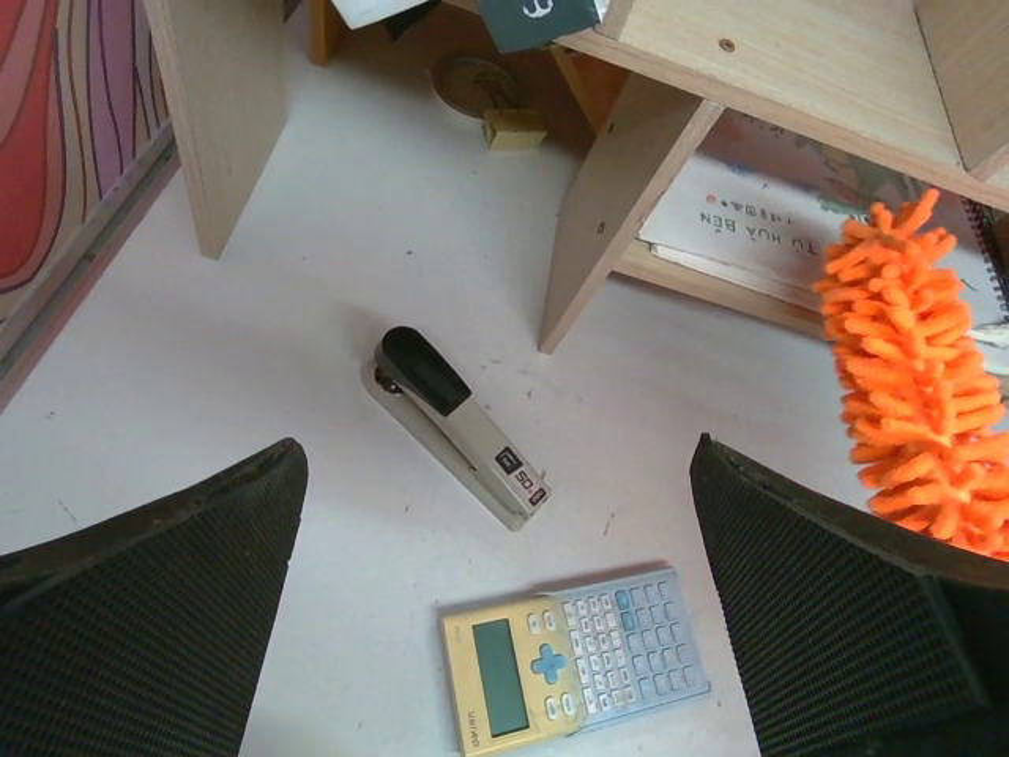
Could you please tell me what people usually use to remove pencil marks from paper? An eraser
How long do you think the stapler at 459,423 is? 14.3 cm
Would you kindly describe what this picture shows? The picture shows a desk with a few office items on it, a wooden shelf unit, a fuzzy object at the right, and two dark gripper fingers in the foreground.
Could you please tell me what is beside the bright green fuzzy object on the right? The fuzzy object on the right is actually orange, not green, and it is beside a wooden shelf.
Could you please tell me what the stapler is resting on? The stapler is resting on a white surface.
